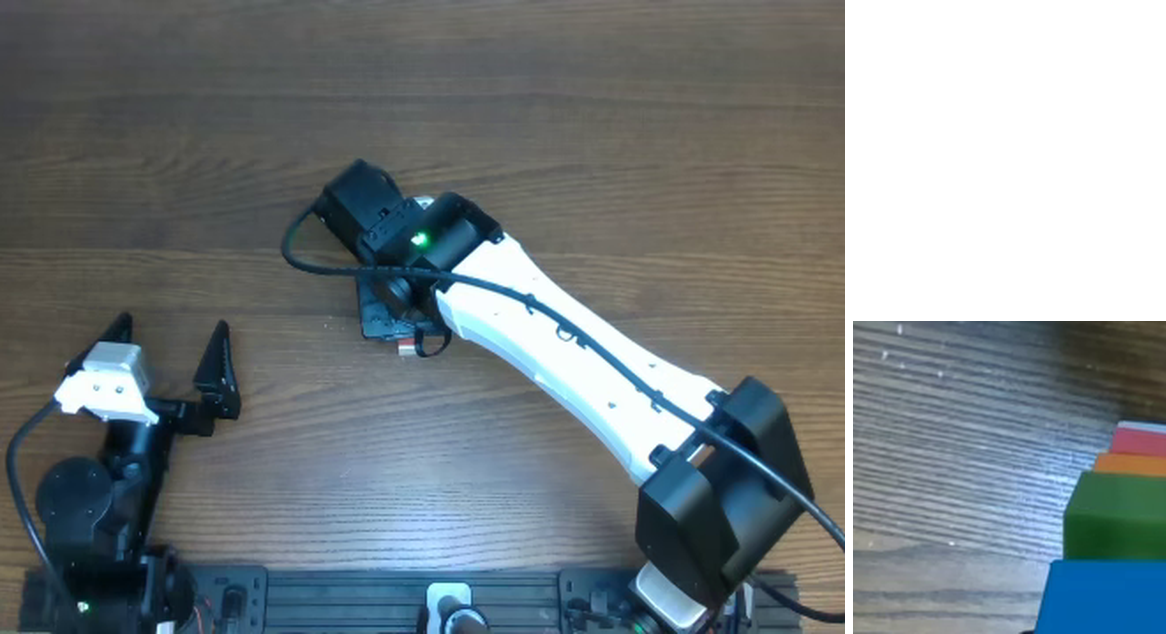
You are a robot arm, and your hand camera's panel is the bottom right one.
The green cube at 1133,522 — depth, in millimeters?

Around 107 millimeters.

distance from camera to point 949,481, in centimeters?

The camera is 22.7 centimeters from point 949,481.

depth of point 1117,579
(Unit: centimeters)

Around 9.0 centimeters.

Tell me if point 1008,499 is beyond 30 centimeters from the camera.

no

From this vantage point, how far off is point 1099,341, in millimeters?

Point 1099,341 sits about 198 millimeters away.

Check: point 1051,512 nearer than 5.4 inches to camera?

no

